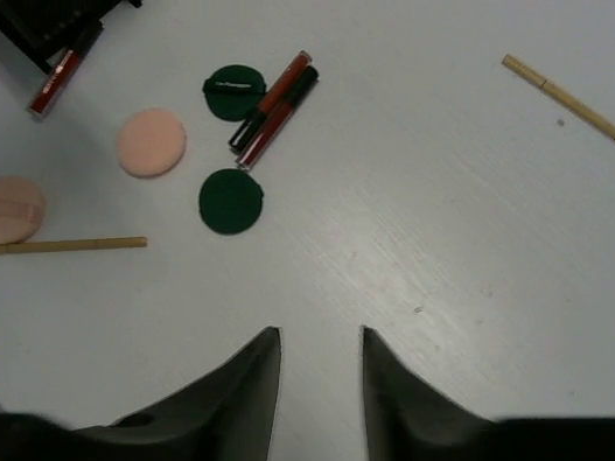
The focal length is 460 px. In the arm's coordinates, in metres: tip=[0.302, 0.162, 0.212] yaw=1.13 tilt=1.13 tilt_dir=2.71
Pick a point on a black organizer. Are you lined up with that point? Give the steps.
Black organizer: pixel (42, 26)
Going straight down, the gripper lands at: (338, 373)
Gap right in the picture ≈ -0.250 m
Gap up in the picture ≈ 0.282 m
Picture right, in the arm's axes = (cos(yaw), sin(yaw)) = (cos(1.13), sin(1.13)) = (0.427, 0.904)
Picture up, in the arm's axes = (-sin(yaw), cos(yaw)) = (-0.904, 0.427)
Move = gap right × picture right + gap up × picture up = -0.250 × (0.427, 0.904) + 0.282 × (-0.904, 0.427) = (-0.362, -0.106) m
New position = tip + move = (0.302, 0.162) + (-0.362, -0.106) = (-0.060, 0.056) m
Length of the move = √((-0.362)² + (-0.106)²) = 0.377 m
Lined up (within 0.02 m)? 0.377 ≥ 0.02, so no
